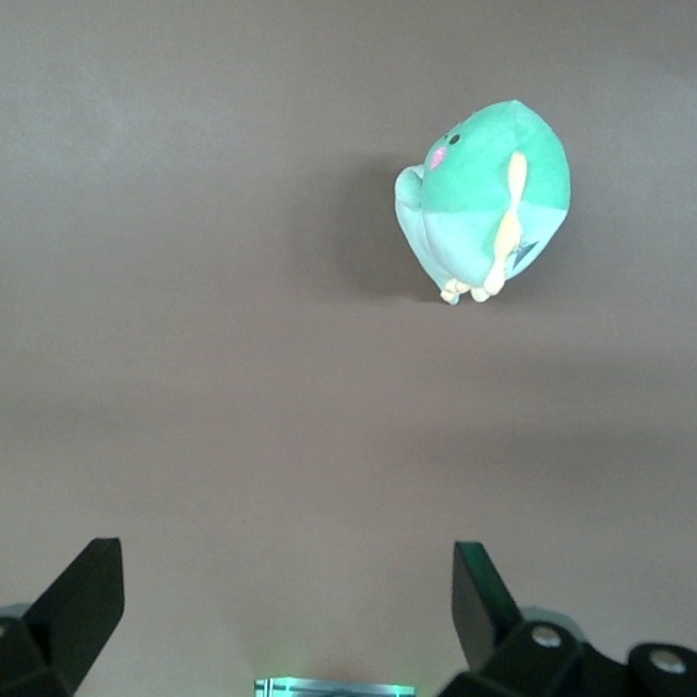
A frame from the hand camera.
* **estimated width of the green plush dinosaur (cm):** 10
